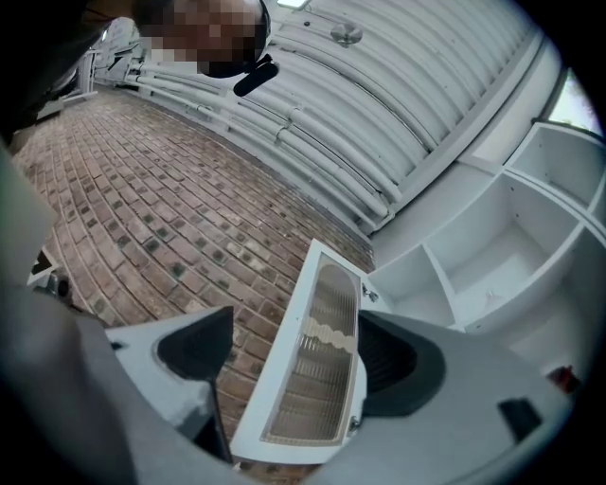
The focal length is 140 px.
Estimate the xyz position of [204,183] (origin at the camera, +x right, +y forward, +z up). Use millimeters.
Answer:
(-445, 575, 274)

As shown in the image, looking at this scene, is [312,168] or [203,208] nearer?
[203,208]

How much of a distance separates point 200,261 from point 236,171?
1.975 feet

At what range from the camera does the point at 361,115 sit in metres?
0.902

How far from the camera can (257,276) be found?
1.564ft

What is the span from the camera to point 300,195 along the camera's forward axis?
100.1cm

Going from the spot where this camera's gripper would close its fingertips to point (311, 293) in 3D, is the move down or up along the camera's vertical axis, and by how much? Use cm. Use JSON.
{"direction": "down", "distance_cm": 9.7}

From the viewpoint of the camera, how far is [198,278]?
1.198ft

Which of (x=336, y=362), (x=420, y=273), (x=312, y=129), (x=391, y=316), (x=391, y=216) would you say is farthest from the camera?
(x=391, y=216)

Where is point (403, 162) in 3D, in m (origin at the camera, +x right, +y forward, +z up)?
(0.939, 1.015, 0.706)

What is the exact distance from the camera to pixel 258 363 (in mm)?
316

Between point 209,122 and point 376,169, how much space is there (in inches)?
58.99

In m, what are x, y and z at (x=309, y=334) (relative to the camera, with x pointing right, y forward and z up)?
(0.026, 0.320, -0.233)

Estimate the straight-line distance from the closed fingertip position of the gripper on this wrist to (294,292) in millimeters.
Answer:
285

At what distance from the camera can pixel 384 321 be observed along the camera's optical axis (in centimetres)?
6.0

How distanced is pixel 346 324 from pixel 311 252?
0.860 ft

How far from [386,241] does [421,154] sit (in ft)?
2.828

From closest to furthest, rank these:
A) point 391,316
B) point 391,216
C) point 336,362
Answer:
1. point 391,316
2. point 336,362
3. point 391,216

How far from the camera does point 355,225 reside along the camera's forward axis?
1.231 m

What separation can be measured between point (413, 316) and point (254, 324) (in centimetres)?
62.8

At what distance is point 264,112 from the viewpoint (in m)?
0.917

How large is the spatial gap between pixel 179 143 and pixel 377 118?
1468 millimetres

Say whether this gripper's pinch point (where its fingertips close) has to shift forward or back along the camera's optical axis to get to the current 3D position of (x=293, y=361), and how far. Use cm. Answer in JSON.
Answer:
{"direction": "forward", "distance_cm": 15.5}

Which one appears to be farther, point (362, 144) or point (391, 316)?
point (362, 144)

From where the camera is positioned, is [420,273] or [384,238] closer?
[420,273]

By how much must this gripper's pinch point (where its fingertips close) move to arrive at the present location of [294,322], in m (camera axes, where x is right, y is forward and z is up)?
(-0.002, 0.216, -0.146)

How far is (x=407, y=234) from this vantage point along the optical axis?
2.989ft
